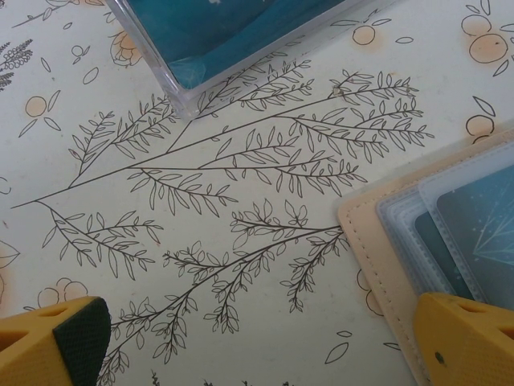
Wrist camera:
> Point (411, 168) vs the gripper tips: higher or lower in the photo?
Point (411, 168) is higher in the photo.
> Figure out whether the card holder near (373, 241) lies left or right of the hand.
Going by the photo, right.
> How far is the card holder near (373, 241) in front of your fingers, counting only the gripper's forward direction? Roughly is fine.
Something like 2 centimeters.
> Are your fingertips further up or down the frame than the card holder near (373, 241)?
In the frame, the fingertips appear further down.
